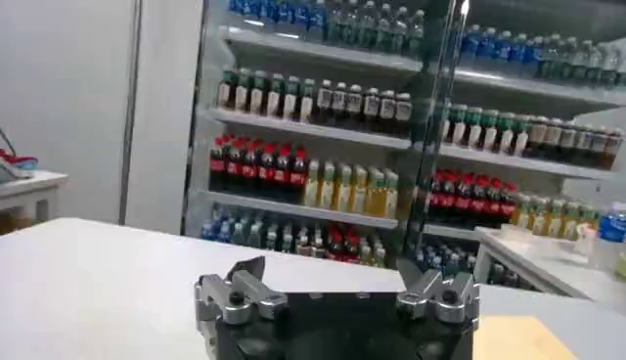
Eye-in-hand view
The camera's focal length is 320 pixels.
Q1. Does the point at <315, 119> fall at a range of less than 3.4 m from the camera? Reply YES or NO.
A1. YES

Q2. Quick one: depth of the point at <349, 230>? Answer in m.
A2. 1.59

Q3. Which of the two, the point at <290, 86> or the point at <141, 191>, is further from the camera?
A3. point at <141, 191>

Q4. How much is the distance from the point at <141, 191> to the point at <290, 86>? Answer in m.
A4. 1.26

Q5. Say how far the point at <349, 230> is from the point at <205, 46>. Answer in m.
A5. 1.03

